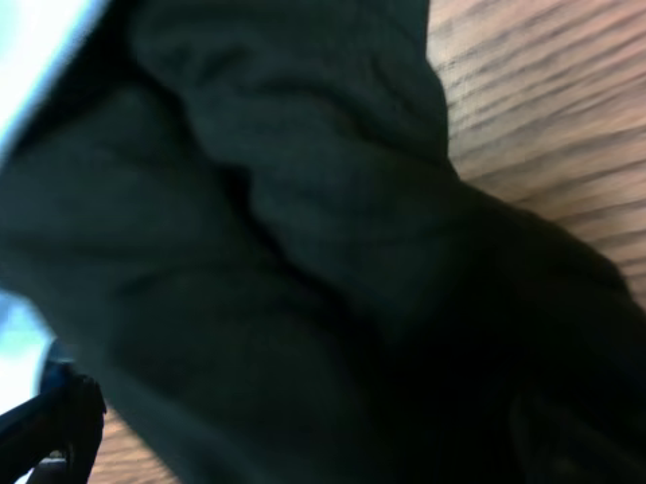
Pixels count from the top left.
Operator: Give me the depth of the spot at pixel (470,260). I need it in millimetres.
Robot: approx. 120 mm
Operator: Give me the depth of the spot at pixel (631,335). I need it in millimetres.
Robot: approx. 102 mm
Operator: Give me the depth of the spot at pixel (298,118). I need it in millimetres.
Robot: approx. 124 mm
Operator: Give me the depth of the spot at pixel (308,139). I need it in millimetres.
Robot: approx. 124 mm
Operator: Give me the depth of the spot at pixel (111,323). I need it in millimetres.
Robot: approx. 122 mm
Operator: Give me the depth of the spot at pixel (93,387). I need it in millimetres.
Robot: approx. 90 mm
